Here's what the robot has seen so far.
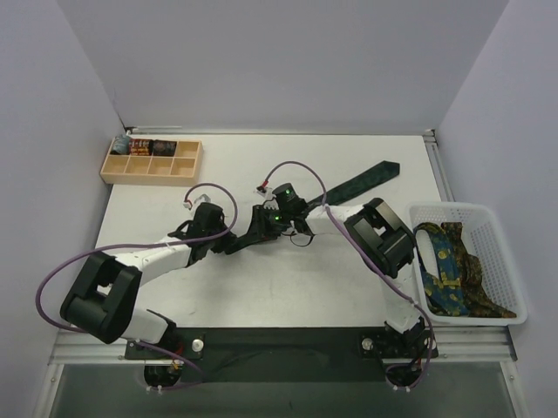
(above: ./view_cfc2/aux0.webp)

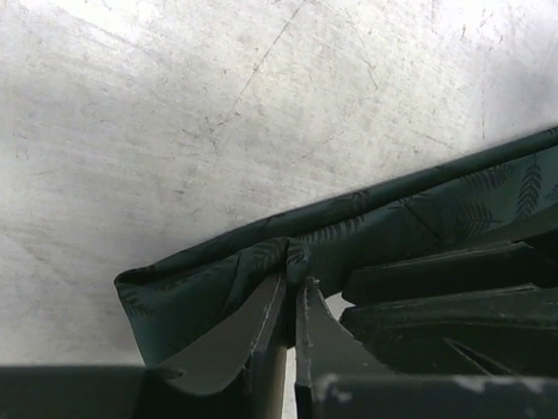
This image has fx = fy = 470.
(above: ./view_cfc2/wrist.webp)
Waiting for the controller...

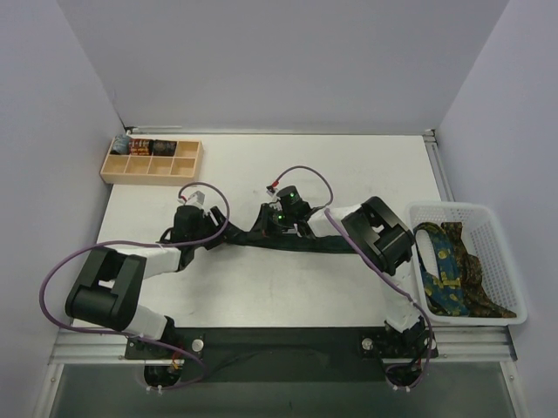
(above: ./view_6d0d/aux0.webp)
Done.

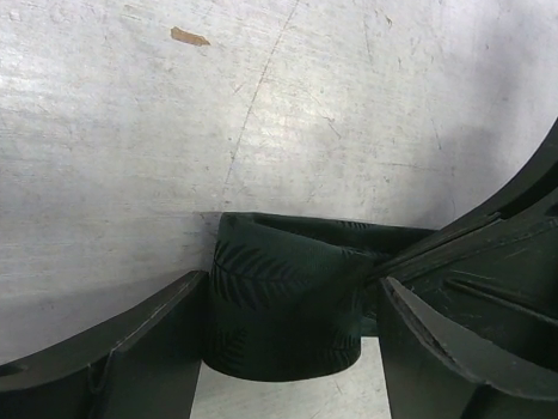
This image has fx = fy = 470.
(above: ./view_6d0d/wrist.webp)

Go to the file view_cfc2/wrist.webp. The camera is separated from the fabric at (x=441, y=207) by 20 centimetres.
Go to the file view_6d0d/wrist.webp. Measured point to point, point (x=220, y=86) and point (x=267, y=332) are 8 centimetres apart.
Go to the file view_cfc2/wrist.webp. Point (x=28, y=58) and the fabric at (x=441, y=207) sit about 16 centimetres from each other.
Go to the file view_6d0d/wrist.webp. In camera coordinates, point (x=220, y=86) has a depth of 15 centimetres.
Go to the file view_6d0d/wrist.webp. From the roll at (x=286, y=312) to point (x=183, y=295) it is 3 centimetres.
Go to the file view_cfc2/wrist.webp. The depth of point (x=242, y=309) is 11 centimetres.
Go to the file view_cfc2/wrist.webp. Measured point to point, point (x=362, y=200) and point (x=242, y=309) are 9 centimetres apart.
